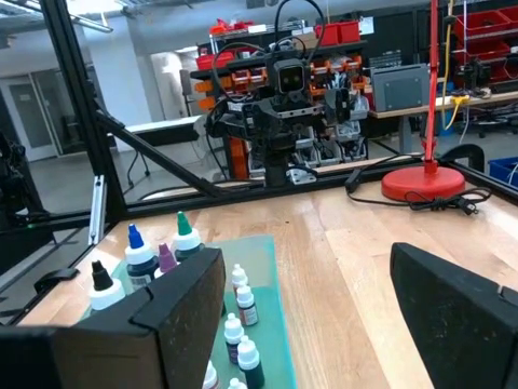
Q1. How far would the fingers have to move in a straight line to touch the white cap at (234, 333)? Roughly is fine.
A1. Distance is 24 centimetres.

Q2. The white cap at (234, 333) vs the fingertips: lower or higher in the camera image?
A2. In the camera image, the white cap at (234, 333) appears lower than the fingertips.

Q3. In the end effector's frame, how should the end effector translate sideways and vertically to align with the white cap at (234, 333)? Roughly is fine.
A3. You'd move 5 centimetres to the left and 17 centimetres down.

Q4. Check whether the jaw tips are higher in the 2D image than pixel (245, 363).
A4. Yes.

